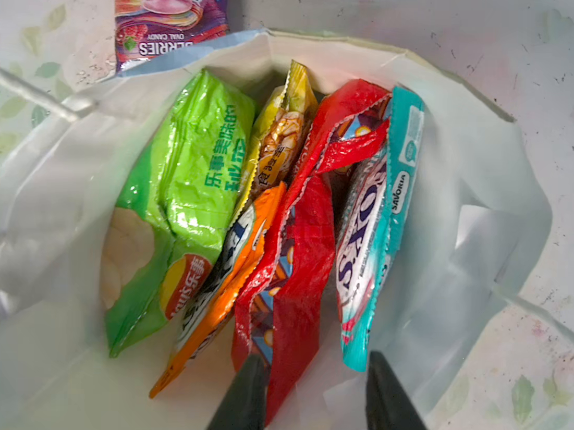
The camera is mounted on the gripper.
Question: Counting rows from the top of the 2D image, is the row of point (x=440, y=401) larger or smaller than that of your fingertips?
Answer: Larger.

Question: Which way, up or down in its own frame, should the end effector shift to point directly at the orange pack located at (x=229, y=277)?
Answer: Down.

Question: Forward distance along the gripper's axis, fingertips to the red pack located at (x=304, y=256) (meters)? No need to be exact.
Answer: 0.10 meters.

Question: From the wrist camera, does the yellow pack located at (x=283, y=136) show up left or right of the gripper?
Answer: Left.

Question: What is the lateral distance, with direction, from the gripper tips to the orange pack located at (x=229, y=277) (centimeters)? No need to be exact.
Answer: Left by 5 centimeters.

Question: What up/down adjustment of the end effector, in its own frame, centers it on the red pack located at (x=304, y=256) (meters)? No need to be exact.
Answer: Down by 0.05 meters.

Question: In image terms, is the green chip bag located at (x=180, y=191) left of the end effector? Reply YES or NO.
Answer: YES.

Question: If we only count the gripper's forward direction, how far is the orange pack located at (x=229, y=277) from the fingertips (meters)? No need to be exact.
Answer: 0.10 meters.

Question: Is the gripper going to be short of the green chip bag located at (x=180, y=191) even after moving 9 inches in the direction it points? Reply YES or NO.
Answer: NO.

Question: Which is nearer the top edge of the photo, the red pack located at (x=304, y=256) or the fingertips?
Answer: The red pack located at (x=304, y=256).

